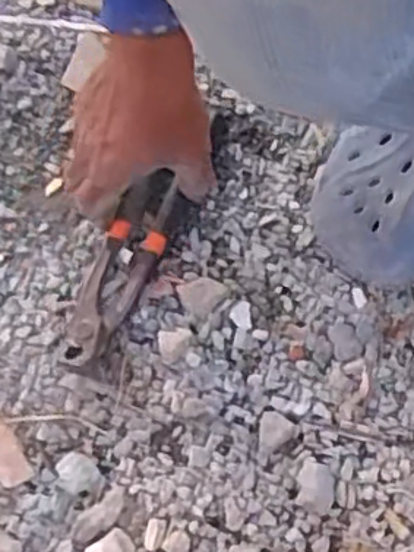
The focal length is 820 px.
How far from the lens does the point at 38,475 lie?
54.7 centimetres

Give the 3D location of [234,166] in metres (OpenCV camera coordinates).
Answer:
(0.022, -0.082, 0.628)

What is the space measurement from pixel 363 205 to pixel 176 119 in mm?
132

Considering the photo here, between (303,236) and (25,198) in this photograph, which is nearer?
(303,236)

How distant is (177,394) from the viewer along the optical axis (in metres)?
0.545

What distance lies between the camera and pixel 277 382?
0.547m

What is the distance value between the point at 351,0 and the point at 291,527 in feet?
1.199

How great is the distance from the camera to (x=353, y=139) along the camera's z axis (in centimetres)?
57.4

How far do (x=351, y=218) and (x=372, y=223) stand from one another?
0.54 inches

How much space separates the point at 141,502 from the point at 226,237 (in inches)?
7.75

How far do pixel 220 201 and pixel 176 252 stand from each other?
5.2 centimetres

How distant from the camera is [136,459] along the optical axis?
54.5 cm

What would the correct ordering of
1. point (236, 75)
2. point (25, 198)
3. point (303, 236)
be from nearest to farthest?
1. point (236, 75)
2. point (303, 236)
3. point (25, 198)

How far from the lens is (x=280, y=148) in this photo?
24.72 inches

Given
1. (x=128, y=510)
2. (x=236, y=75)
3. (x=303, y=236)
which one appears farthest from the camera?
(x=303, y=236)

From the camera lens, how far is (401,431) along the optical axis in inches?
20.41

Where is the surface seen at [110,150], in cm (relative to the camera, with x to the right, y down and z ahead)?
(-6.0, -7.9, 54.1)

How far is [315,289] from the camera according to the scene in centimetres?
57.2

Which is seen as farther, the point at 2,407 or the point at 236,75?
the point at 2,407

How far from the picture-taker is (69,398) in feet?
1.861

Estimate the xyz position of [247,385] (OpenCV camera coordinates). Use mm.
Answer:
(28, 74, 550)

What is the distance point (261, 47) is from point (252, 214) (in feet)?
1.172
